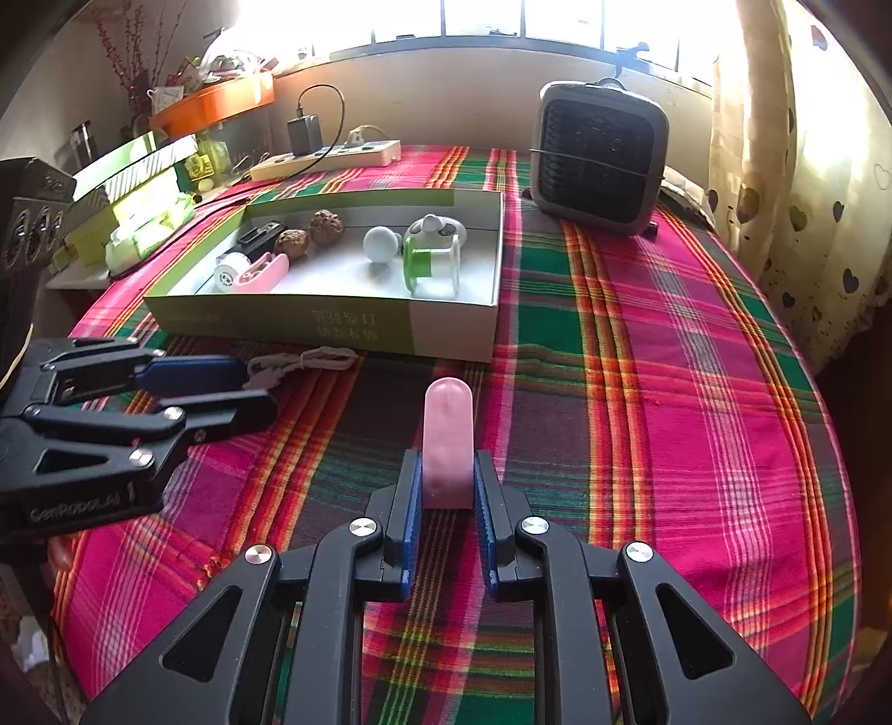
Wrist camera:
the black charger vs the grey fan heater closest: grey fan heater
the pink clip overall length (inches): 2
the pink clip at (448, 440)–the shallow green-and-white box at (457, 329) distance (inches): 2
